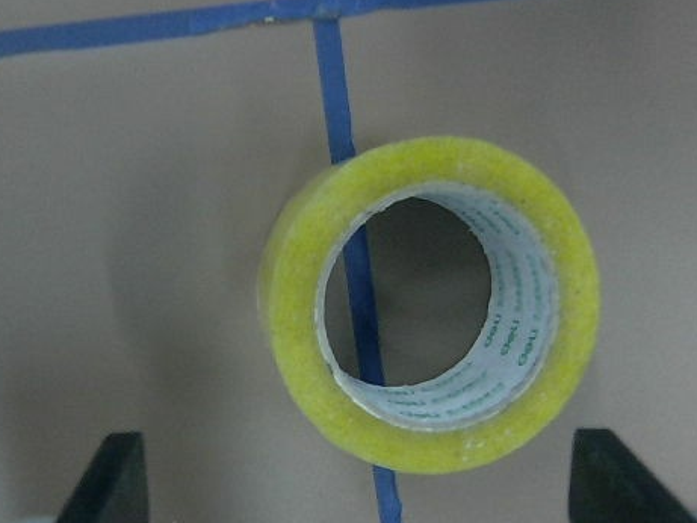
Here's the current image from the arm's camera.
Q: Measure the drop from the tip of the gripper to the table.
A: roughly 4.5 inches
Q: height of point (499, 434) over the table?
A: roughly 1.9 inches
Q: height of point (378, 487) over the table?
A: roughly 0.0 inches
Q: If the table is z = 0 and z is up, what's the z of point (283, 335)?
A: roughly 1.9 inches
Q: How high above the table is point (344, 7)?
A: roughly 0.0 inches
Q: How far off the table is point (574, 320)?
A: roughly 1.9 inches
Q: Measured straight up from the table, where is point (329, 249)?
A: roughly 1.9 inches
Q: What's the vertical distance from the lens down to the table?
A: roughly 10.5 inches
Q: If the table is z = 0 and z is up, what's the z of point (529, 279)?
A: roughly 1.4 inches
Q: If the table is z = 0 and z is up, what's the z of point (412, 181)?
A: roughly 1.9 inches
